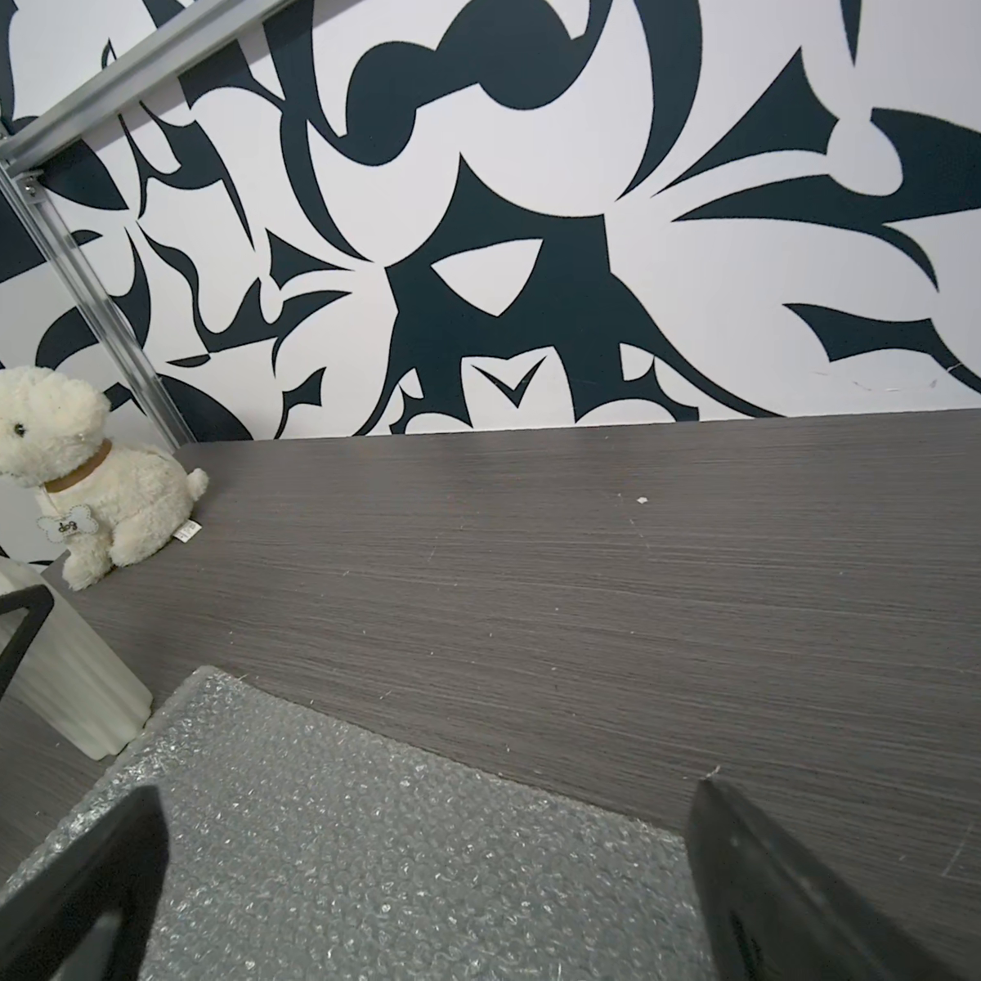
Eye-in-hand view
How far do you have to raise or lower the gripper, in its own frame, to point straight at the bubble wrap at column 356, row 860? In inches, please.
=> Move the gripper 8.4 in down.
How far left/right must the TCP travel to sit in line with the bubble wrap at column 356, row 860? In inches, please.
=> About 1.9 in to the left, I think.
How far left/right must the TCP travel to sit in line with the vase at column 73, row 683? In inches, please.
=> About 10.3 in to the left, I think.
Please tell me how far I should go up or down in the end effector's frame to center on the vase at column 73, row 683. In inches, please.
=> Move 7.7 in down.
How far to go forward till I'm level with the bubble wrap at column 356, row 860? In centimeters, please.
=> Close to 12.4 cm.
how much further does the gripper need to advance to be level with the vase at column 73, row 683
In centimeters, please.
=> About 22.7 cm, forward only.
